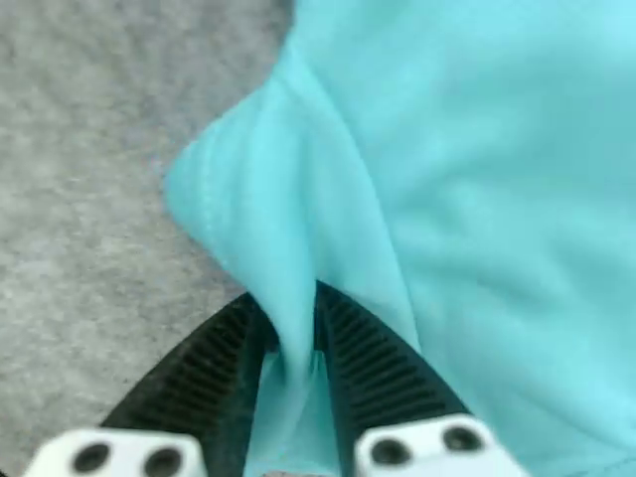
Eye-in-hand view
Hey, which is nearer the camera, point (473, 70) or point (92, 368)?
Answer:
point (473, 70)
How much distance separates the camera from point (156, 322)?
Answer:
about 12.2 cm
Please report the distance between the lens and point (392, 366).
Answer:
about 9.5 cm
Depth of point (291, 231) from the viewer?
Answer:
about 10.5 cm
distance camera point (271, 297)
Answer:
about 10.8 cm
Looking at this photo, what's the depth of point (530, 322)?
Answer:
about 11.8 cm
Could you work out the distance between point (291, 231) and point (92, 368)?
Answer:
about 7.2 cm
